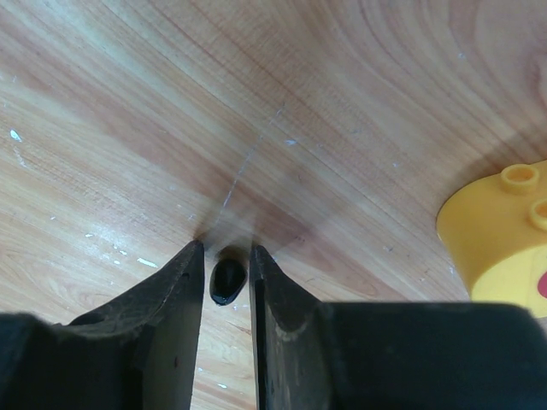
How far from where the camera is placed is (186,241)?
0.146 meters

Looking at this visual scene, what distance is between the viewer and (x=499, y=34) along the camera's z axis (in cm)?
9.8

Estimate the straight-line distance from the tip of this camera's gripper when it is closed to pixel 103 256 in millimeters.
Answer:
53

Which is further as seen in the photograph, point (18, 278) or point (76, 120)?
point (18, 278)

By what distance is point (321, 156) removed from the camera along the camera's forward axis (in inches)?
4.76

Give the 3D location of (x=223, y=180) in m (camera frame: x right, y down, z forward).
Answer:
(-0.018, -0.008, 0.126)

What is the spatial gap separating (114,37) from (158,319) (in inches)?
2.89

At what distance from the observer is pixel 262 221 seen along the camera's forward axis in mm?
140

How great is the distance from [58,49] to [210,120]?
1.80 inches

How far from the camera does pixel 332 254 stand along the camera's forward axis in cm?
15.2

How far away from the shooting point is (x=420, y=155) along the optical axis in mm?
121

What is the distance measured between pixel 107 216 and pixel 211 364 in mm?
124

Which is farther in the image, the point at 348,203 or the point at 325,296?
the point at 325,296

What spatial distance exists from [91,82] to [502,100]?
0.118 m

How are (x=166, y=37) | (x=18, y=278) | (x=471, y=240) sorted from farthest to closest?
(x=18, y=278) → (x=471, y=240) → (x=166, y=37)

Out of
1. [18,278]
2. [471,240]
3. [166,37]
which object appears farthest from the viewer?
[18,278]

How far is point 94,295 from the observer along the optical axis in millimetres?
170

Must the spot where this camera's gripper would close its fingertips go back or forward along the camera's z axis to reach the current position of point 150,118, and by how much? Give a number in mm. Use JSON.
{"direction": "back", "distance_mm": 39}

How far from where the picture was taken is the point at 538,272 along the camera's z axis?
0.365 feet

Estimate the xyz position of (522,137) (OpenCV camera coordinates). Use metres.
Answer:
(0.076, -0.021, 0.118)

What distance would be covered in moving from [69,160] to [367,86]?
3.86 inches

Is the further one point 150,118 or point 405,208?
point 405,208

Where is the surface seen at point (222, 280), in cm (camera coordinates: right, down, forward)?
(-2.1, 3.1, 14.8)

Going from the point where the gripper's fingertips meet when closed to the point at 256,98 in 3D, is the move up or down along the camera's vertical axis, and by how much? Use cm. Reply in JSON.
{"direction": "up", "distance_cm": 4.8}

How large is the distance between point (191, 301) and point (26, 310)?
122mm

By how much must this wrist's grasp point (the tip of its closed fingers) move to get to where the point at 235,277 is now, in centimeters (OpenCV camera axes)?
(0.4, 1.2, 0.1)

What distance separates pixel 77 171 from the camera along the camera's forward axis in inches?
4.77
